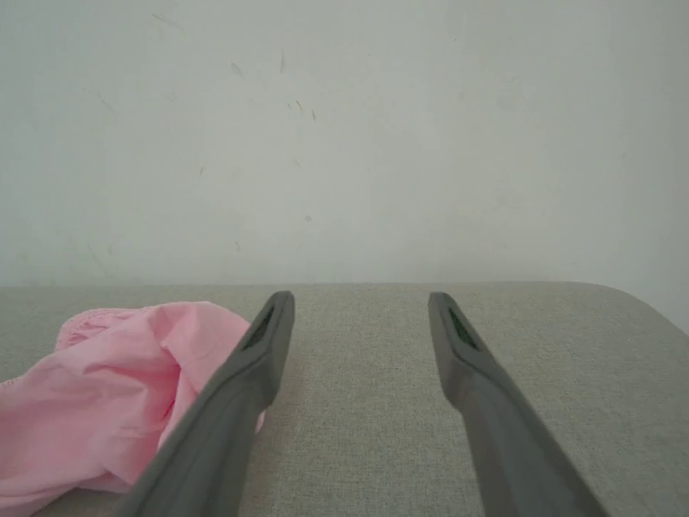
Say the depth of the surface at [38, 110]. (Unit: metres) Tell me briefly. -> The surface at [38, 110] lies at roughly 0.553 metres from the camera.
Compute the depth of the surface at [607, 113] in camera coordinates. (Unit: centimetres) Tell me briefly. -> The z-distance from the camera to the surface at [607, 113] is 45.4 centimetres.
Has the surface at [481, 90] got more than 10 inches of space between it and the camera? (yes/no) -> Yes
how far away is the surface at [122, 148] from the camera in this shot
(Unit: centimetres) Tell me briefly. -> From the viewpoint of this photo, the surface at [122, 148] is 56.2 centimetres away.
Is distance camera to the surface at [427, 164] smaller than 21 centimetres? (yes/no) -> No
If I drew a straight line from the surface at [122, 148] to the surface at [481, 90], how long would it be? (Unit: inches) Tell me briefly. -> Taking depth into account, the surface at [122, 148] and the surface at [481, 90] are 20.6 inches apart.
